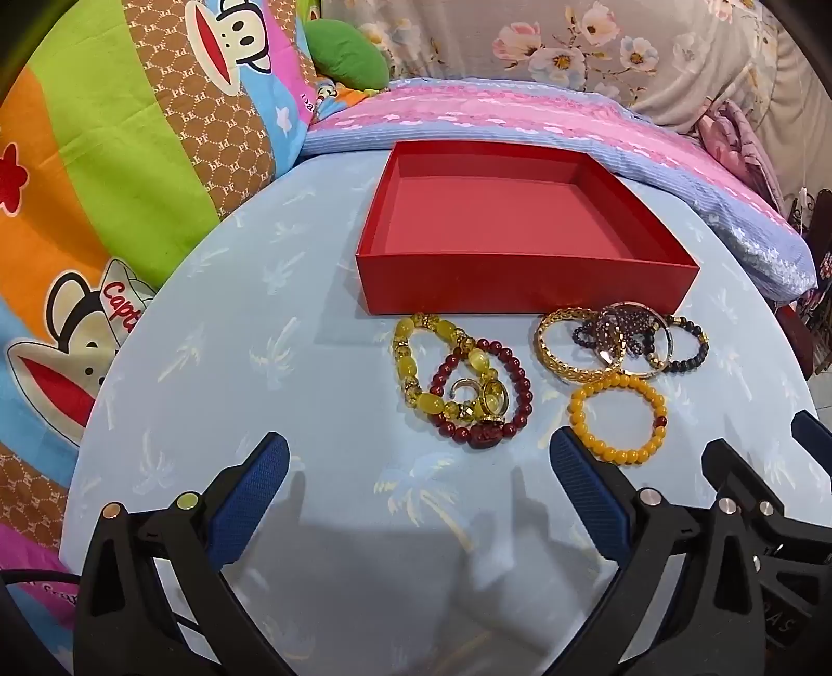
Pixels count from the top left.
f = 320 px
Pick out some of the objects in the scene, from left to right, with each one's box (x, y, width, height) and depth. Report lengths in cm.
colorful cartoon pillow: [313, 77, 66, 47]; 59.1 cm
red box: [356, 141, 342, 174]; 28.0 cm
yellow bead bracelet: [391, 313, 117, 110]; 16.6 cm
dark red bead bracelet: [430, 339, 103, 111]; 15.1 cm
gold bangle: [534, 308, 92, 75]; 17.0 cm
black bead bracelet: [644, 315, 65, 58]; 16.4 cm

